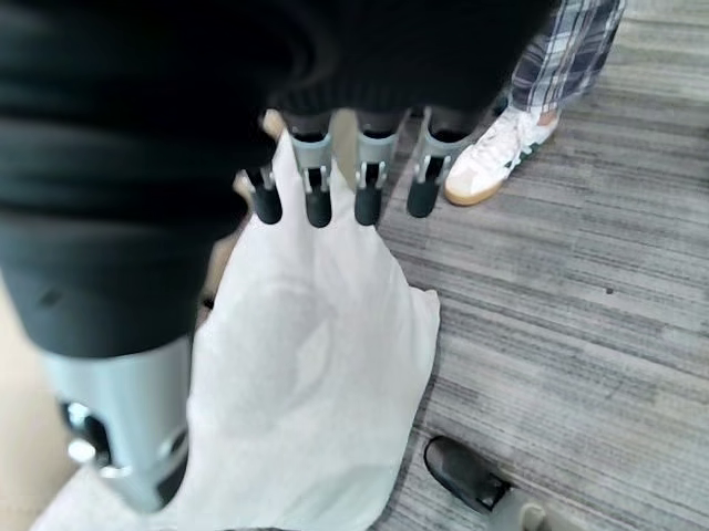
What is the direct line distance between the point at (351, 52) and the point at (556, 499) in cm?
61 cm
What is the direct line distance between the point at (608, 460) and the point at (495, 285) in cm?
29 cm
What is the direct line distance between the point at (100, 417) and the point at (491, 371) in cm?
58 cm
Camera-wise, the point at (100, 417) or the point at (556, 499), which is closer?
the point at (100, 417)
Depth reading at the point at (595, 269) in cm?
57 cm
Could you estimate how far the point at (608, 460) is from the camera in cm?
48 cm
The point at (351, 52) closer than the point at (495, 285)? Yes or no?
yes
